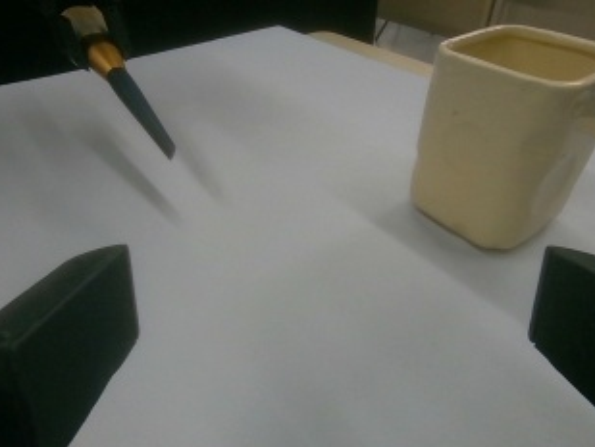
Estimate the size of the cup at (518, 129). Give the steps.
True span ≈ 13.5 cm
Endpoints: (490, 247), (542, 30)
Span in the image = sqrt((542 - 490)^2 + (247 - 30)^2) = 223 px
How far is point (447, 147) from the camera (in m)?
0.244
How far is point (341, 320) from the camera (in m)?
0.223
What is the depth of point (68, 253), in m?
0.266
